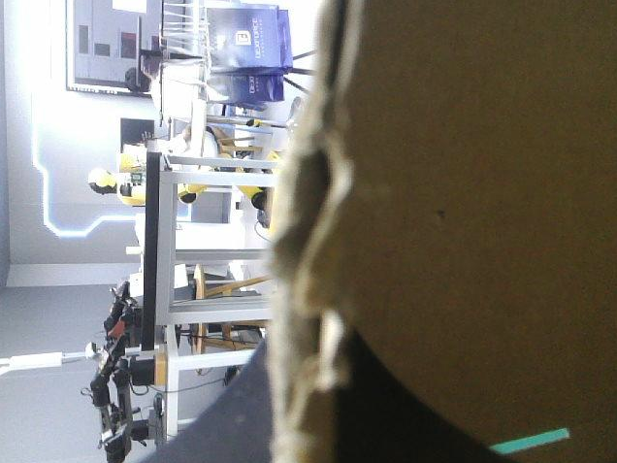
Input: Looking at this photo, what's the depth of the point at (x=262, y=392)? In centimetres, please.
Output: 7.8 centimetres.
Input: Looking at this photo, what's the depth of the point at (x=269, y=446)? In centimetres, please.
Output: 6.3 centimetres.
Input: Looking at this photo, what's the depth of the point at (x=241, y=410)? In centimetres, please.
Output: 7.3 centimetres.
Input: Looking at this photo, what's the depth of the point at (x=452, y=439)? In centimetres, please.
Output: 6.4 centimetres.
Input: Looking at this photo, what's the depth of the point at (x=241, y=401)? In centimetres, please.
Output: 7.6 centimetres.
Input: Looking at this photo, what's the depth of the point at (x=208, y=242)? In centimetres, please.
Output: 508.5 centimetres.
